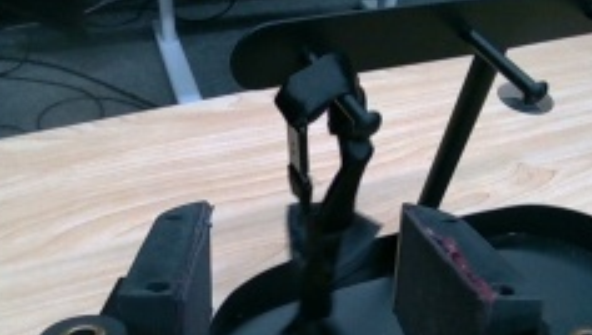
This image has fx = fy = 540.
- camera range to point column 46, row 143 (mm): 417
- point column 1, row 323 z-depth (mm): 300
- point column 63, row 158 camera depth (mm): 407
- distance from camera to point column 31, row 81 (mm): 1516
